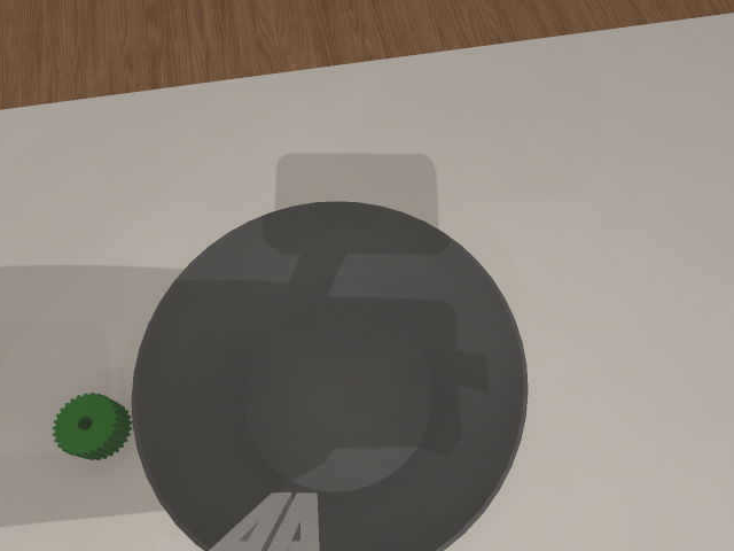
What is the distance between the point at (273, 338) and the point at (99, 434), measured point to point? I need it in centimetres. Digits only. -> 8.6
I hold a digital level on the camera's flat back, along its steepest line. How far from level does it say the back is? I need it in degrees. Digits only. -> 24
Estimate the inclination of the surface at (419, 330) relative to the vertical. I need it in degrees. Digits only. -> 44
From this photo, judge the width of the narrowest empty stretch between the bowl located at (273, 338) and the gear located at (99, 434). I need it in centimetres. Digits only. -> 2.9
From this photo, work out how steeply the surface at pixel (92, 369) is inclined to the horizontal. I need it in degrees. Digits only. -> 0
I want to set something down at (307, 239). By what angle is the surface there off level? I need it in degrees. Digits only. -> 52
